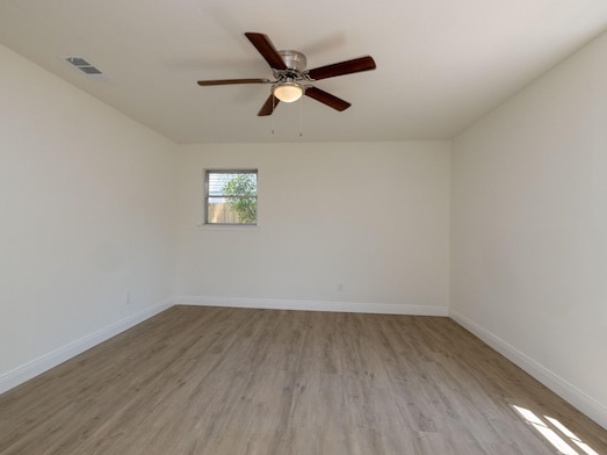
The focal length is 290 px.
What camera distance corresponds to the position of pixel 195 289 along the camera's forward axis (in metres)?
4.49

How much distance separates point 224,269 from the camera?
14.7ft

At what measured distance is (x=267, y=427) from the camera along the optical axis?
1.73 meters

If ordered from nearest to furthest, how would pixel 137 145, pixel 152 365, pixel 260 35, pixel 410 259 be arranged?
pixel 260 35 < pixel 152 365 < pixel 137 145 < pixel 410 259

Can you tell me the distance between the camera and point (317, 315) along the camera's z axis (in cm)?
411

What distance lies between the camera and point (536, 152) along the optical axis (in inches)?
99.4

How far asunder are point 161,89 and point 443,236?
3.94 metres

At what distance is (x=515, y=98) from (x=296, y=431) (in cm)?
333

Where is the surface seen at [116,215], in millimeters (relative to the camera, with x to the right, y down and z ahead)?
(-2128, -134, 3215)

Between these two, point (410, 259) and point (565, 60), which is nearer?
point (565, 60)

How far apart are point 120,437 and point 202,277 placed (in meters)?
2.97

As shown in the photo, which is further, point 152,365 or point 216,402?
point 152,365

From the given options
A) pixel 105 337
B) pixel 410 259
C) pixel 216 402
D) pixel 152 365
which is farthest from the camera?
pixel 410 259

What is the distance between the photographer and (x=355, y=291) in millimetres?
4307

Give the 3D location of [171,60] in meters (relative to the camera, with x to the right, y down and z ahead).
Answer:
(-1.02, -1.27, 2.21)

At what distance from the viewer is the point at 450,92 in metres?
2.76

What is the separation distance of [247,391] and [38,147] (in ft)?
8.36

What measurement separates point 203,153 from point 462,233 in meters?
3.89

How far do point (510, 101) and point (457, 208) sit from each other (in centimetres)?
146

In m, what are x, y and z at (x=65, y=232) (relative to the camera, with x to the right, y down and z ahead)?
(-2.17, 0.05, 2.55)

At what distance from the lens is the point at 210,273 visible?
4.48 m

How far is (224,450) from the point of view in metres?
1.54
